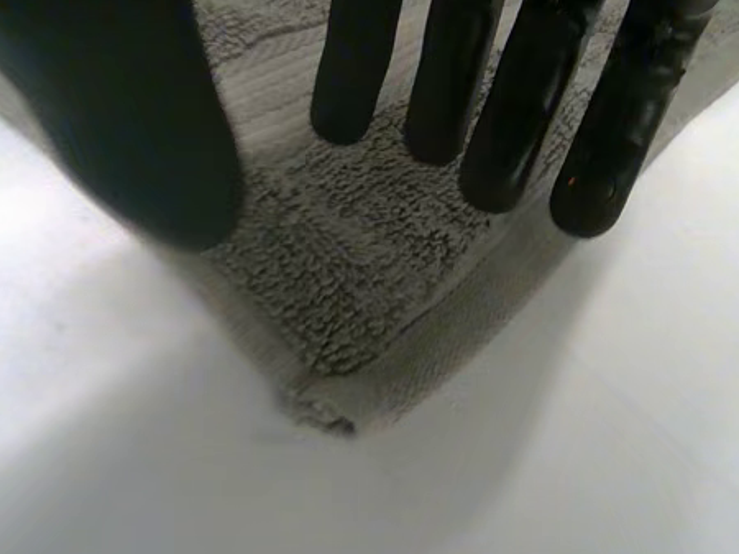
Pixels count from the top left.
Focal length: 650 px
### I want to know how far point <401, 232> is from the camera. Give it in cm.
That's 16.1 centimeters.

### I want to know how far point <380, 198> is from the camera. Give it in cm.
That's 16.5 centimeters.

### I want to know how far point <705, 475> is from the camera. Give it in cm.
That's 14.7 centimeters.

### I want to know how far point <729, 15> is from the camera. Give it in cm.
That's 30.3 centimeters.

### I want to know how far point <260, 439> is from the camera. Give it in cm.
That's 12.5 centimeters.

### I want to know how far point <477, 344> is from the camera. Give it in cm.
That's 14.9 centimeters.

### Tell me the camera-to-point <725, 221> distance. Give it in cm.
It's roughly 20.4 centimeters from the lens.

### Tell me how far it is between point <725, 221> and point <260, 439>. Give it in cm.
About 16.3 centimeters, straight-line.

